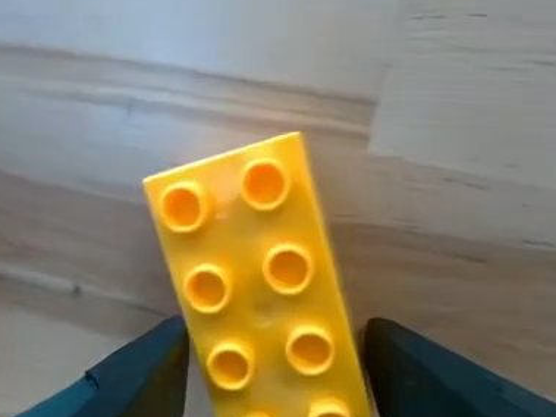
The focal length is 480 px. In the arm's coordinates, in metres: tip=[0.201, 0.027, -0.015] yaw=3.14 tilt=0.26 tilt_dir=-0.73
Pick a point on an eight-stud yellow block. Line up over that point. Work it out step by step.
Eight-stud yellow block: pixel (235, 201)
Going straight down, the gripper lands at: (288, 341)
Gap right in the picture ≈ -0.008 m
Gap up in the picture ≈ 0.033 m
Picture right, in the arm's axes = (cos(yaw), sin(yaw)) = (cos(3.14), sin(3.14)) = (-1.000, 0.002)
Picture up, in the arm's axes = (-sin(yaw), cos(yaw)) = (-0.002, -1.000)
Move = gap right × picture right + gap up × picture up = -0.008 × (-1.000, 0.002) + 0.033 × (-0.002, -1.000) = (0.008, -0.033) m
New position = tip + move = (0.201, 0.027) + (0.008, -0.033) = (0.209, -0.006) m
Distance to move = √(0.008² + (-0.033)²) = 0.034 m
Already lined up (within 0.02 m)? 0.034 ≥ 0.02, so no
